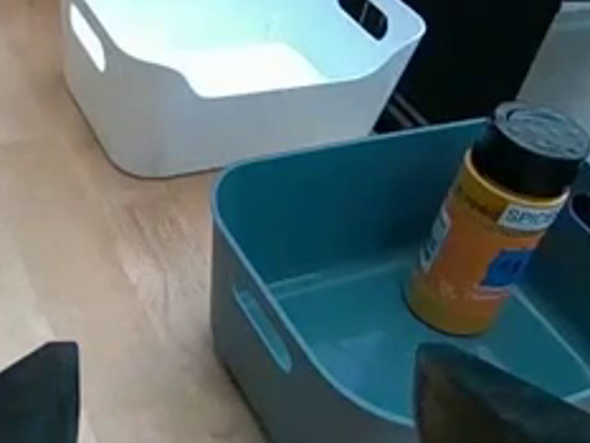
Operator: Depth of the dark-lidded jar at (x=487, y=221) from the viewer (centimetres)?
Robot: 38.0 cm.
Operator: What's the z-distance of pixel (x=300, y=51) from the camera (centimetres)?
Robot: 59.1 cm.
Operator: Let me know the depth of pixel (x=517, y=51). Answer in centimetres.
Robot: 207.1 cm.
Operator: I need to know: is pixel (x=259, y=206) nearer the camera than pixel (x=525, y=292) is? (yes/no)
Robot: Yes.
